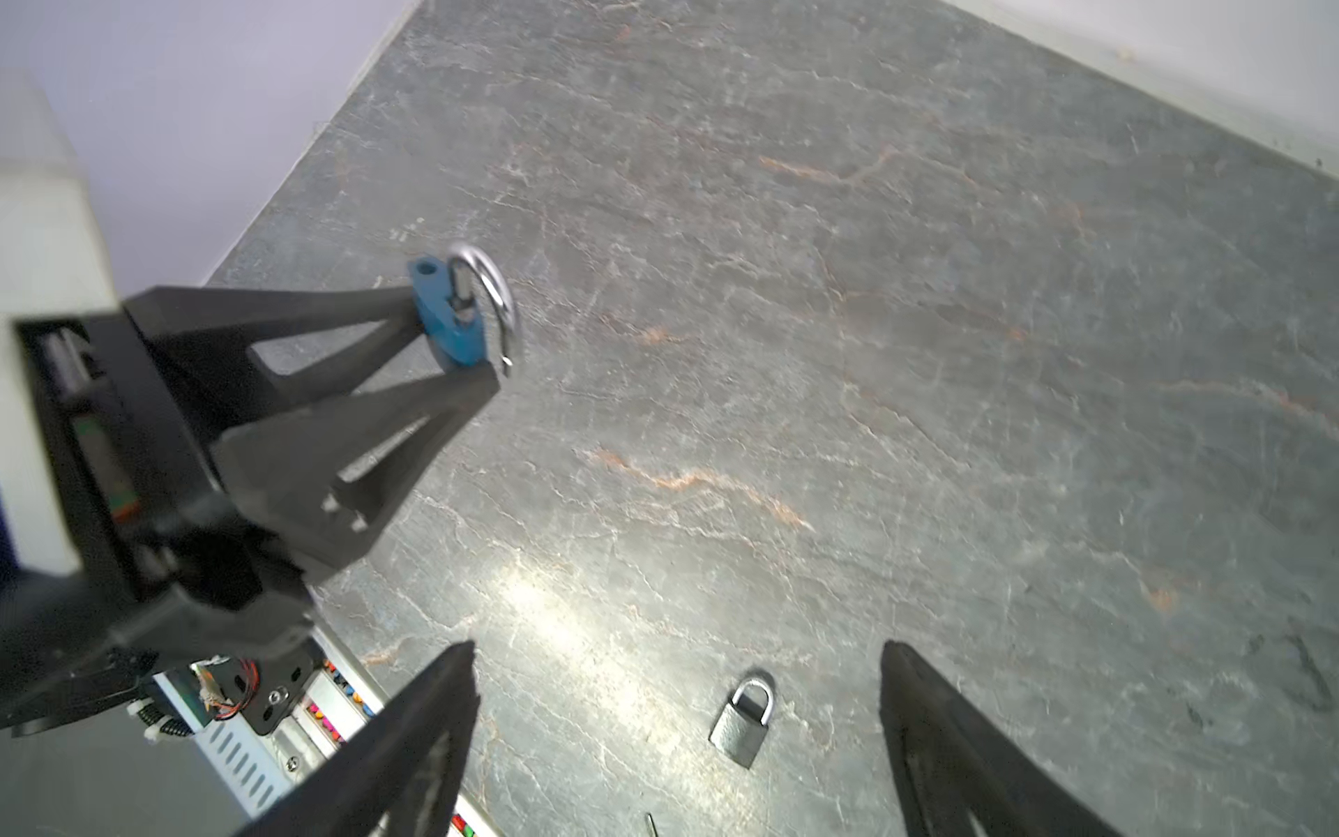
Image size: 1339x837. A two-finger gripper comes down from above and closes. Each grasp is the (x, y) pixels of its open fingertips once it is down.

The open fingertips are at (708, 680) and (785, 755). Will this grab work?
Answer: Yes

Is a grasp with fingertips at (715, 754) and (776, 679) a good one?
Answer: No

